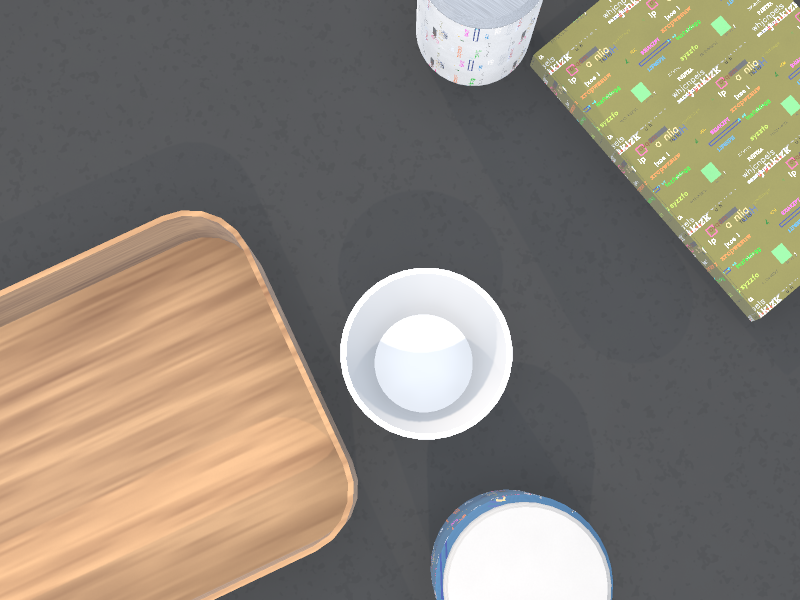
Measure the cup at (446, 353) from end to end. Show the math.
Real size ~ 8.7 cm
Endpoints: (340, 353), (511, 353)
Apparent size = 511 - 340 = 171 px
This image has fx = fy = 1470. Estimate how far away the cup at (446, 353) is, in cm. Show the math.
Distance = focal length * real size / apparent size = 1470 * 8.7 / 171 = 74.8 cm
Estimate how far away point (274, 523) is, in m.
0.818
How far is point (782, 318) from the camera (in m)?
0.834
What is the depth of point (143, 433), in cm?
82.3
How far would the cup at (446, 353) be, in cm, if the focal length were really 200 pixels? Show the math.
Distance = focal length * real size / apparent size = 200 * 8.7 / 171 = 10.2 cm
